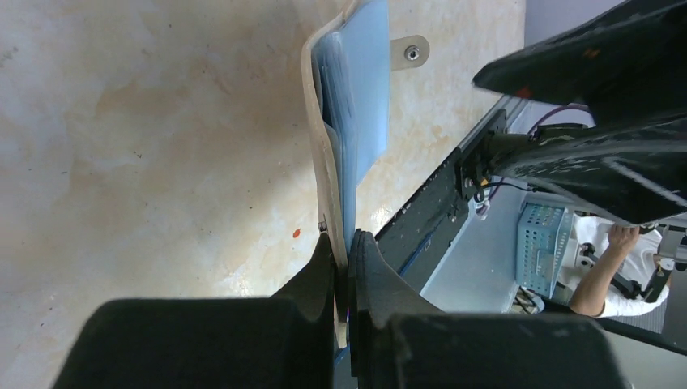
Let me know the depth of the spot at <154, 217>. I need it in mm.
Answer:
161 millimetres
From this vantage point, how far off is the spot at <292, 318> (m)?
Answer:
0.033 metres
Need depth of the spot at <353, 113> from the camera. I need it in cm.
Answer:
14.7 centimetres
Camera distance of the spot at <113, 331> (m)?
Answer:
0.032 metres
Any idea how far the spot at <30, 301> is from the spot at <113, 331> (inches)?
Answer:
5.6 inches
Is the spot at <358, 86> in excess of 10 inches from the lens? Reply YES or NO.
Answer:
NO
